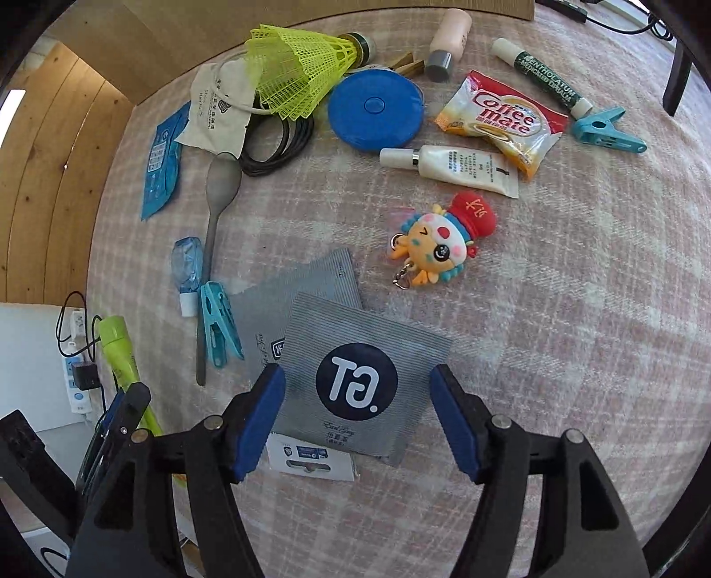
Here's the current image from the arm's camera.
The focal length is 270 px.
> In terms of depth, which comes first from the camera: the cartoon keychain near 440,242 or pixel 338,407? Tell me briefly.
The cartoon keychain near 440,242.
> Depth estimate for the spoon near 217,195, please. (Unit: mm) Tell me briefly.
156 millimetres.
> Which is at less depth: pixel 440,332 or the teal clothespin near 217,324? Answer in a sentence.
Pixel 440,332 is in front.
> I'm checking: the blue round case near 375,111 further than 60 millimetres from the camera?
Yes
> Estimate the real-world distance between the spoon near 217,195 and the blue round case near 375,111. (Unit: mm) Tell me briefly.
Somewhere around 113 millimetres.
